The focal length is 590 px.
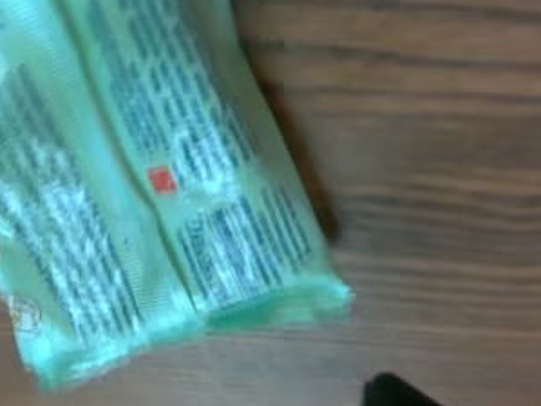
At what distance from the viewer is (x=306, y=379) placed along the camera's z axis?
6.67 inches

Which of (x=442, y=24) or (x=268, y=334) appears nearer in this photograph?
(x=442, y=24)

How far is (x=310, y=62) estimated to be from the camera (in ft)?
0.408

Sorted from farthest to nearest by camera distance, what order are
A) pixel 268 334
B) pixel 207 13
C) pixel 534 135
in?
pixel 268 334 → pixel 534 135 → pixel 207 13

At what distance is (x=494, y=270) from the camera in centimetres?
15.3

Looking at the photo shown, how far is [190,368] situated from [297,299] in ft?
0.175

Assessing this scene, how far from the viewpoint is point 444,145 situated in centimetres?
13.5

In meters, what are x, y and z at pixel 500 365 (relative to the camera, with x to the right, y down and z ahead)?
(0.059, 0.042, 0.168)

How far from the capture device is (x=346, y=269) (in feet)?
0.495

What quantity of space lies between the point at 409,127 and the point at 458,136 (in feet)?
0.035

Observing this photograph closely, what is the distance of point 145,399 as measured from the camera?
0.564ft

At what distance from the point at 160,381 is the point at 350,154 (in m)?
0.086

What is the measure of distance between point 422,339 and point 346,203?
46 millimetres

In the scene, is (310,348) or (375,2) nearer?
(375,2)

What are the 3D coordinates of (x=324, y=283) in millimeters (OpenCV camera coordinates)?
(11, 17, 130)

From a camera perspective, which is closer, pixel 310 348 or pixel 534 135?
pixel 534 135

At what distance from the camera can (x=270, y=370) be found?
167 millimetres

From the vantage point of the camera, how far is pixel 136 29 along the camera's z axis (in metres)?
0.106

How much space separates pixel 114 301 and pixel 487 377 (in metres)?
0.104

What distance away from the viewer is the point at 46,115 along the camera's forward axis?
0.110m

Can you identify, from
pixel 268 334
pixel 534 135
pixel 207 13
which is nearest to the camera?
pixel 207 13

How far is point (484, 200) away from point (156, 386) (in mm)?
101

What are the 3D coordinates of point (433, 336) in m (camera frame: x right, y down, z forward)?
(0.041, 0.034, 0.162)
